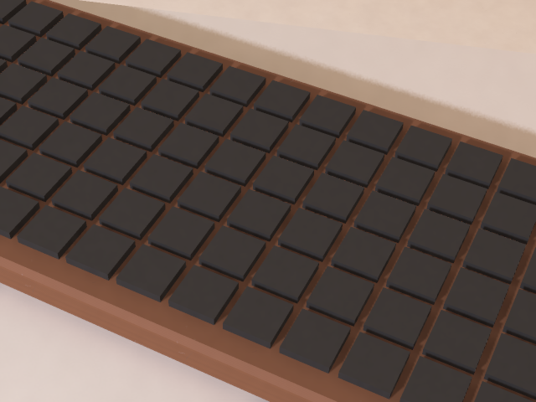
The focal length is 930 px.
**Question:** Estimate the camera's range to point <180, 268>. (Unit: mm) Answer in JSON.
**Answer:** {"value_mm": 295}

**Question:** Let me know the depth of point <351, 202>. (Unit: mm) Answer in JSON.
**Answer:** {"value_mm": 317}

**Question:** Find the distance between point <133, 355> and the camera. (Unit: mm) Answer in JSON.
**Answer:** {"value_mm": 292}

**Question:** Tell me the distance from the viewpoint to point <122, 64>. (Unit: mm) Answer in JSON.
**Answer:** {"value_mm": 372}

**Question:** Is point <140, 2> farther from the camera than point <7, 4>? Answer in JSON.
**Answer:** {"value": true}

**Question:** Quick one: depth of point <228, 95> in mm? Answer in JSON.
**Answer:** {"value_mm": 355}

